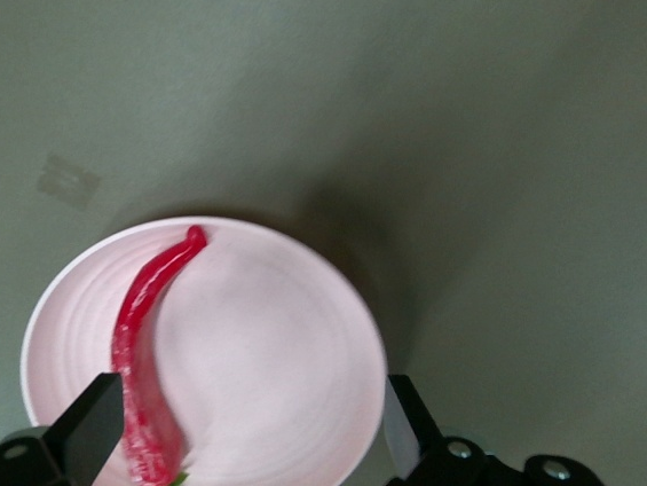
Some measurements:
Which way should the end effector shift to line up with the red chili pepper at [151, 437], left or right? left
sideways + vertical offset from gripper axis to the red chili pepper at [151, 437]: 6.4 cm left, 6.8 cm down
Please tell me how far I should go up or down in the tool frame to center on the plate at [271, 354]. 2.8 cm down
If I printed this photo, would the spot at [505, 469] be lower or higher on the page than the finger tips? lower
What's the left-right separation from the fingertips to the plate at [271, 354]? 0.3 cm right
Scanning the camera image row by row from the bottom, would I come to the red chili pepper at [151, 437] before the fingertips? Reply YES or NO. YES
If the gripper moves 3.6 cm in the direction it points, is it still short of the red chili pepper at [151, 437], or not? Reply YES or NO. YES
